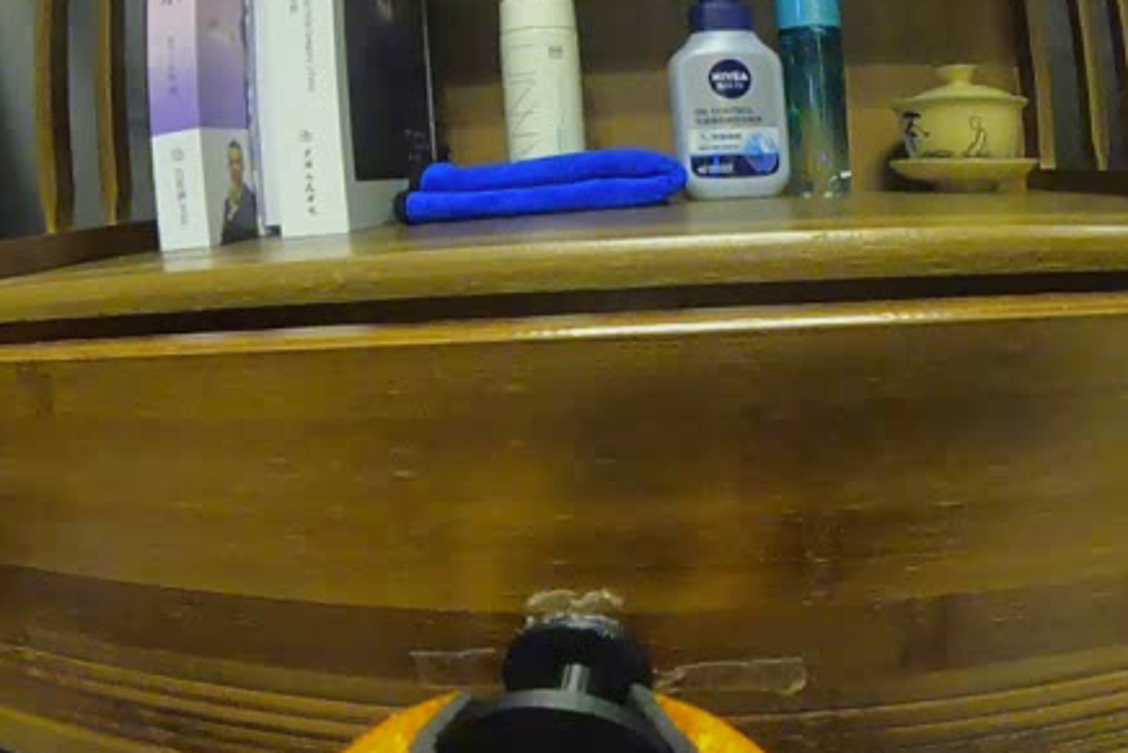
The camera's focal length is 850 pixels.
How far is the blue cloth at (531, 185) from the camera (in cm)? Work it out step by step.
Physical span: about 13.4 cm
Edge pixels: (403, 196), (684, 173)
Apparent span = sqrt((684 - 403)^2 + (196 - 173)^2) = 282 px
Depth = focal length * physical span / apparent span = 850 * 13.4 / 282 = 40.4 cm
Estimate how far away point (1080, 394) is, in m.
0.143
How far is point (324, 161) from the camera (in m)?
0.357
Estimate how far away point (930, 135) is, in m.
0.429
